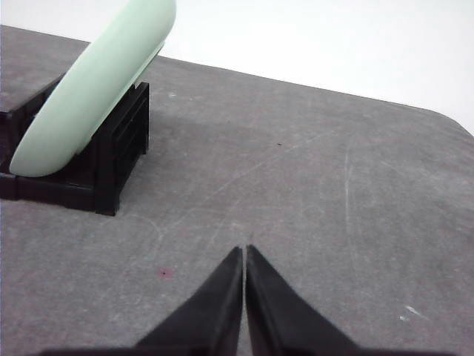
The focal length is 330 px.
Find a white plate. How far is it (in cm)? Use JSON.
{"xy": [112, 62], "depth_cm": 20.6}
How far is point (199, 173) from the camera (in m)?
0.367
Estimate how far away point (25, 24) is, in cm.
66.0
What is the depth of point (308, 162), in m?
0.430
